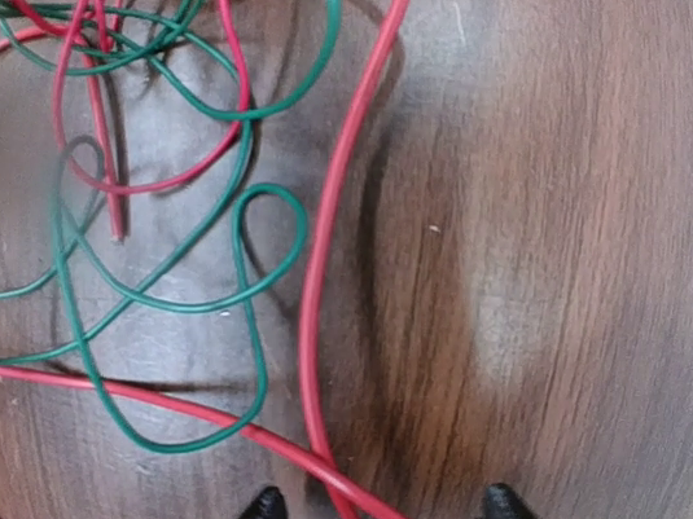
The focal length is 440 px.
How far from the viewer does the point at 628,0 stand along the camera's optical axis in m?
0.09

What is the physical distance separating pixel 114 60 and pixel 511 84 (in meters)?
0.10

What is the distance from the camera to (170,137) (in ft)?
0.33

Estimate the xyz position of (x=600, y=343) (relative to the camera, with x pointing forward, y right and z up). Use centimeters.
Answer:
(9.2, 6.1, -2.0)

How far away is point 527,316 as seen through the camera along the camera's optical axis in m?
0.09

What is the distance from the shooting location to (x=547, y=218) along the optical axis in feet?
0.30

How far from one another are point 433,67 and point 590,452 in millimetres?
104

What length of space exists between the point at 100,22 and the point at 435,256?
104mm

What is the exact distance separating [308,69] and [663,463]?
14.1 centimetres

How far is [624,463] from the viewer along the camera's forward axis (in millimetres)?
92

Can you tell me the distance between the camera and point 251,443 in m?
0.10

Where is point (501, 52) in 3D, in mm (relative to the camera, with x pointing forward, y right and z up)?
(93, 36, 50)

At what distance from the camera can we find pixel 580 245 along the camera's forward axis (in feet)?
0.30

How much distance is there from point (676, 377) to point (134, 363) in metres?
0.14

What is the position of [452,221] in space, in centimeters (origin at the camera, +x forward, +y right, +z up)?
(9.5, 2.3, 0.8)

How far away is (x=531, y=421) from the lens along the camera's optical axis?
0.10 metres

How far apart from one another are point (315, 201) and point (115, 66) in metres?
0.07

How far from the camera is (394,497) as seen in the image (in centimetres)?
9.9
